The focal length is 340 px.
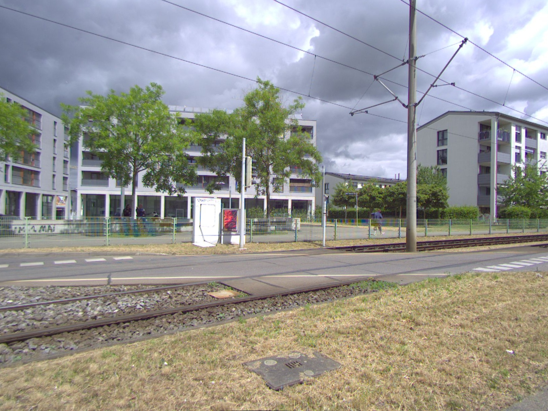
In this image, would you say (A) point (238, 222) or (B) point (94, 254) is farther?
(A) point (238, 222)

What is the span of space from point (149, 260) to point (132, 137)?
34.4 ft

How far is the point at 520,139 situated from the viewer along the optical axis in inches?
1931

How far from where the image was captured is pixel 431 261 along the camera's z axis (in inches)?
370

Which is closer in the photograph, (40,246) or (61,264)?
(61,264)

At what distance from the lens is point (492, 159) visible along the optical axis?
4523 cm

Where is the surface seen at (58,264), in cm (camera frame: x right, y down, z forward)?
(-514, 135, 780)

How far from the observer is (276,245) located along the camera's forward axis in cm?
1432

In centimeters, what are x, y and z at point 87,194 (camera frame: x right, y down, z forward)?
(-2910, -166, 5135)

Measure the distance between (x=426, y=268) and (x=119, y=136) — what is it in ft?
43.4

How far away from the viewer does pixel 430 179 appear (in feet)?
129

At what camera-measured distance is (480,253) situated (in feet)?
37.4

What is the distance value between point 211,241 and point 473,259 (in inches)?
352

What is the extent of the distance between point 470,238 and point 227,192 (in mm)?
37106

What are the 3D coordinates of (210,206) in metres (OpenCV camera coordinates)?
(-2.66, 0.04, 14.03)

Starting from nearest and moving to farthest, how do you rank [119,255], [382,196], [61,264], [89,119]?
[61,264] → [119,255] → [89,119] → [382,196]

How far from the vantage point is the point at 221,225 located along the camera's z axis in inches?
561

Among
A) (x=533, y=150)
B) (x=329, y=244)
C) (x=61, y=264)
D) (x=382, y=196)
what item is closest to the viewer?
(x=61, y=264)

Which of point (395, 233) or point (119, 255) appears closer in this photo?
point (119, 255)

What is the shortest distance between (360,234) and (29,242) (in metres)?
15.4

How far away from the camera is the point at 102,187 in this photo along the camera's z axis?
4844 cm

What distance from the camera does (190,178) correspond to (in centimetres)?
1838

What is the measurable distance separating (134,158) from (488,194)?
45.0 meters
